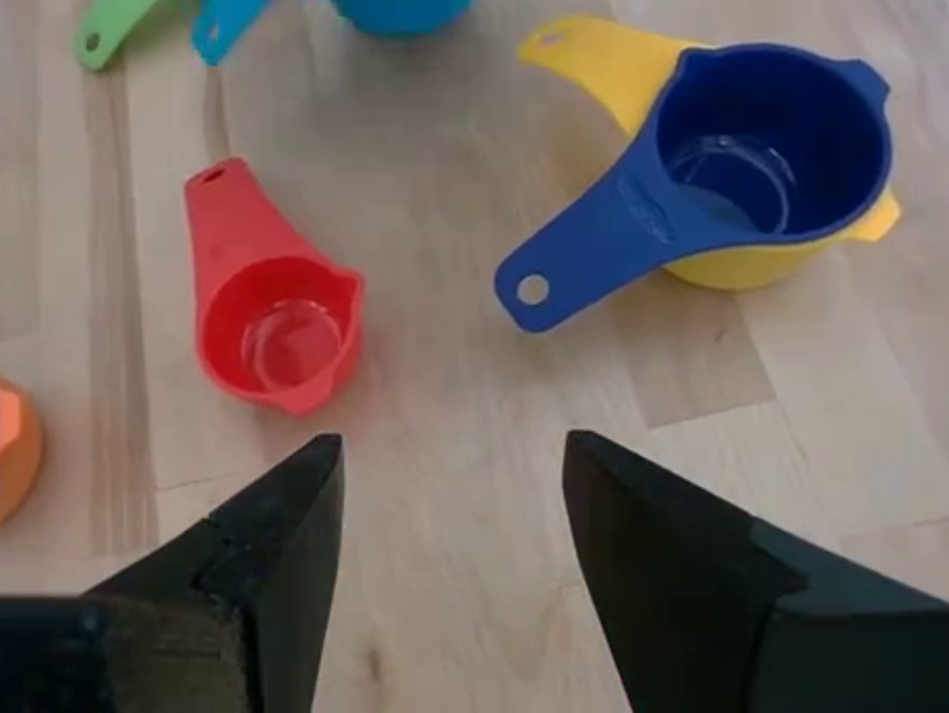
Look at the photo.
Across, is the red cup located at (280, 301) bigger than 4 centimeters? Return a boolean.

true

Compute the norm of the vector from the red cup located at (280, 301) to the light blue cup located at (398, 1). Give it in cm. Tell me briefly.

Straight line: 13.1 centimeters.

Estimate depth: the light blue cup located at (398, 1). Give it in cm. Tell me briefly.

Estimated at 27.2 centimeters.

